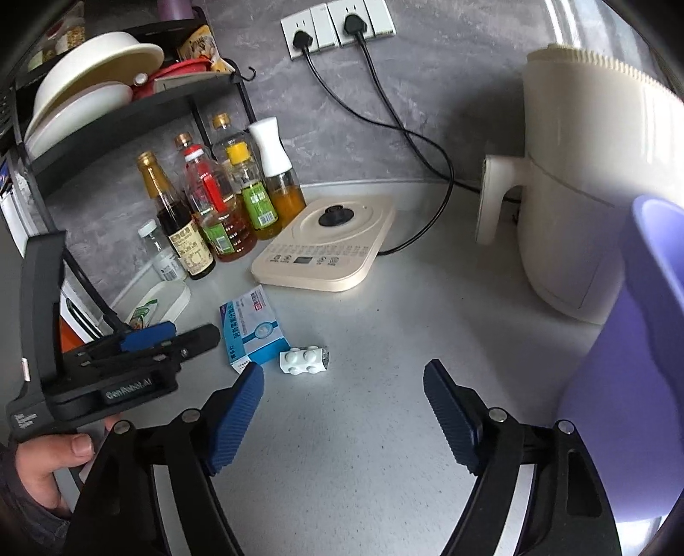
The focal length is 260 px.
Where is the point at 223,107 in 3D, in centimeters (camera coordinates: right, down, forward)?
(-24.3, -38.2, 39.8)

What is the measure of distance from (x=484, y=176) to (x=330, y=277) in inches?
8.05

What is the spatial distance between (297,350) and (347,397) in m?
0.06

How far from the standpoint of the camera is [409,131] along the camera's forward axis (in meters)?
0.32

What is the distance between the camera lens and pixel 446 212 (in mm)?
392

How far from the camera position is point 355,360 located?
241 mm

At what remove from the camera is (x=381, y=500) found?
0.14 m

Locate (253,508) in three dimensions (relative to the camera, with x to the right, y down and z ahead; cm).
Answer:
(-7.2, 17.3, 15.0)

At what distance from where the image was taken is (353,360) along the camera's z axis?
0.24 m

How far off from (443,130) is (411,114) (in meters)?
0.06

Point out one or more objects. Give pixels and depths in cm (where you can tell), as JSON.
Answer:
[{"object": "purple plastic bin", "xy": [641, 364]}, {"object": "small white blister pack", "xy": [305, 360], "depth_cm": 22.7}]

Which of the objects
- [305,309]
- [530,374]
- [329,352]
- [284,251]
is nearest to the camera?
[530,374]

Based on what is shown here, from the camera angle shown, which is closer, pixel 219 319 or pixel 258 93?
pixel 219 319

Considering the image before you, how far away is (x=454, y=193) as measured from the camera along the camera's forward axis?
371 millimetres

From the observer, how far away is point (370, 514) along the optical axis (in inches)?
5.39

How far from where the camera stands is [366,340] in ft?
0.84

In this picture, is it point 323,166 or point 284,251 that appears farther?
point 323,166

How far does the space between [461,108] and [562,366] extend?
0.35m
